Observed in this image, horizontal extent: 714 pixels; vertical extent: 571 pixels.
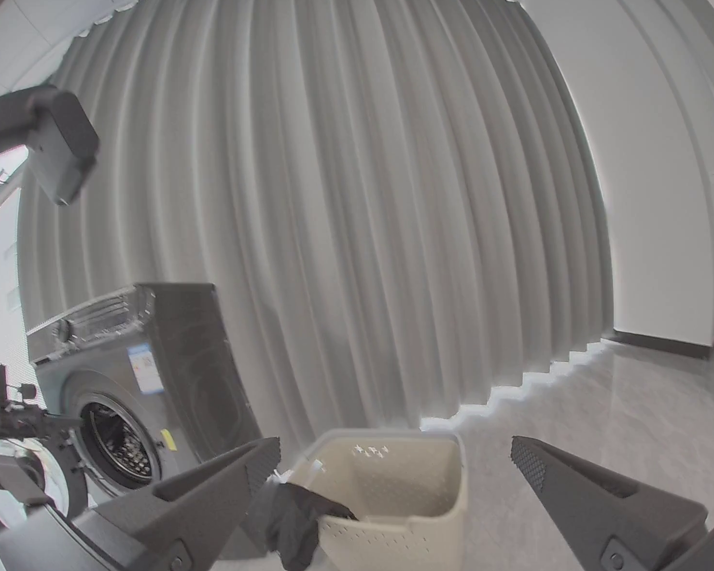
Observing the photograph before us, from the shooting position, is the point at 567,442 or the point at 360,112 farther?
the point at 360,112

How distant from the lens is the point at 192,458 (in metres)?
0.466

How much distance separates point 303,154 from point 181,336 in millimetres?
760

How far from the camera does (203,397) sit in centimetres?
59.5

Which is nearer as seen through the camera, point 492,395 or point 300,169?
point 300,169

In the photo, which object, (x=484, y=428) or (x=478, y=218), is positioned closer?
(x=484, y=428)

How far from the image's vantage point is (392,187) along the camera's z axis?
997 mm

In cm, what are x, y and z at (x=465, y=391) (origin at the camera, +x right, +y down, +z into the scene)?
(51.8, 50.9, 106.6)

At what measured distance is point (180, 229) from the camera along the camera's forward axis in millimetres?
890

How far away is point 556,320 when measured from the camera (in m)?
1.127

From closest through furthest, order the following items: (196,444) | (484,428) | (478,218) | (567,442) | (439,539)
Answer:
1. (439,539)
2. (196,444)
3. (567,442)
4. (484,428)
5. (478,218)

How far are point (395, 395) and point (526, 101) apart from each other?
5.767 feet

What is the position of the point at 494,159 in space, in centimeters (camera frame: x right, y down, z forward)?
(63.1, -62.2, 102.6)

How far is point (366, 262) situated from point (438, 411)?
76.4 centimetres

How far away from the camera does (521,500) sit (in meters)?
0.482

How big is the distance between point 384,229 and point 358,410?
745 mm

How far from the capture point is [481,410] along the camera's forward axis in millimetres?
1040

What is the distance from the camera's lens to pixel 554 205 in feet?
3.593

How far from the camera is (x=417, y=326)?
1.022 m

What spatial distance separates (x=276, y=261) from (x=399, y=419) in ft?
2.734

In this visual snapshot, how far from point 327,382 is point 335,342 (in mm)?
184

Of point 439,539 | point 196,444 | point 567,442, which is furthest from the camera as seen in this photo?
point 567,442

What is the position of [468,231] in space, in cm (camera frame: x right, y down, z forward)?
(47.1, -24.3, 100.7)
